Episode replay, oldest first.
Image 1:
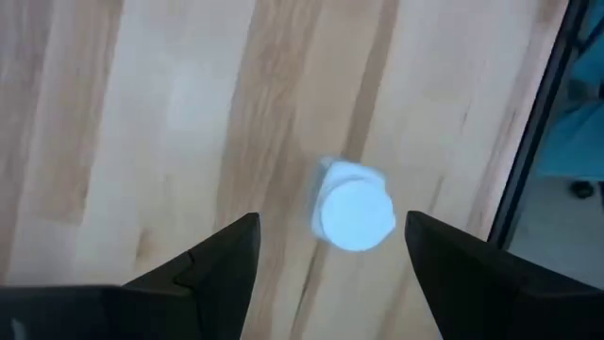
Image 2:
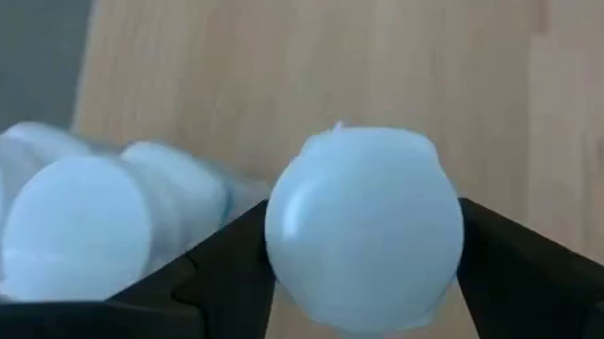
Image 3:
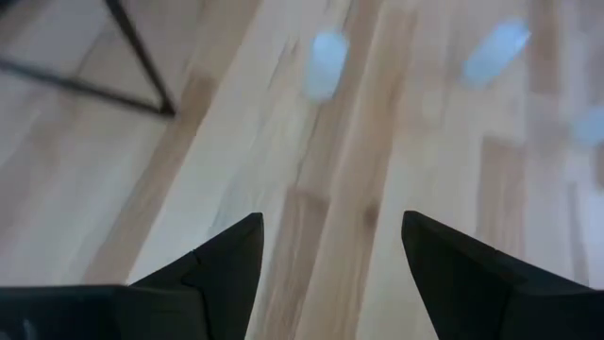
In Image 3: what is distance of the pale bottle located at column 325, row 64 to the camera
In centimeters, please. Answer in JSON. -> {"result_cm": 25.5}
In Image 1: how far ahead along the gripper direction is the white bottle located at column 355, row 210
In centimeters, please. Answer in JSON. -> {"result_cm": 4.4}
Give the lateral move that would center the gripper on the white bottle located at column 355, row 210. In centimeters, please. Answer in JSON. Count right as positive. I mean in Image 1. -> {"right_cm": 1.5}
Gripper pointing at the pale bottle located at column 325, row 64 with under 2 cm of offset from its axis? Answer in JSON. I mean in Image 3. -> {"result": false}
